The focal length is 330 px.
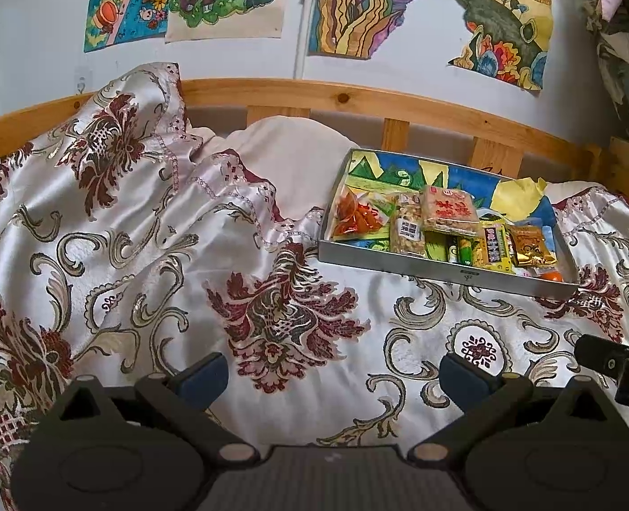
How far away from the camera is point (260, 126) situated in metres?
0.523

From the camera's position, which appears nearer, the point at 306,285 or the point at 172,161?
the point at 306,285

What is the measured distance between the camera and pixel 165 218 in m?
0.356

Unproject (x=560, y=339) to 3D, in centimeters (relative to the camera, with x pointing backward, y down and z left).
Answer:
(-25.4, 8.1, -24.4)

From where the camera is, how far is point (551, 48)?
0.498 meters

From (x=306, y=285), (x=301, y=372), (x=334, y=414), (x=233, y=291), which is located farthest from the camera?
(x=306, y=285)

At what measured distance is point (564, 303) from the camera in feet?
1.092

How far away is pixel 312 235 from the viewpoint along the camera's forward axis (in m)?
0.428

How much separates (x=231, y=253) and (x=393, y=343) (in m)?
0.184

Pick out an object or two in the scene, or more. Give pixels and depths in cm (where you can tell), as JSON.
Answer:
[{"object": "floral satin bedspread", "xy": [153, 252]}, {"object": "gold-brown packet", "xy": [533, 245], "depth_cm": 38.1}, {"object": "pink cracker pack", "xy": [448, 209], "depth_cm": 40.7}, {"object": "pillow", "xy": [287, 158], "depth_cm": 51.9}, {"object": "red-orange bag", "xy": [357, 215], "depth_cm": 41.3}, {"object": "shallow grey tray", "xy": [439, 271], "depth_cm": 37.0}]

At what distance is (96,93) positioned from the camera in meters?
0.364

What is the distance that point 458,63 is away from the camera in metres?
0.559

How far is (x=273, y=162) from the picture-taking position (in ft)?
1.658

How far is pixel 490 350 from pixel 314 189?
35.6cm

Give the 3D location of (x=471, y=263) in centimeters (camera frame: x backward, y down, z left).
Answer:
(-37.1, 0.9, -19.0)

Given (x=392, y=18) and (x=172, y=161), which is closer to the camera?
(x=172, y=161)

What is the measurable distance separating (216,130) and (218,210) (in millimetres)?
321

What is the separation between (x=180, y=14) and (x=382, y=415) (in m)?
0.782
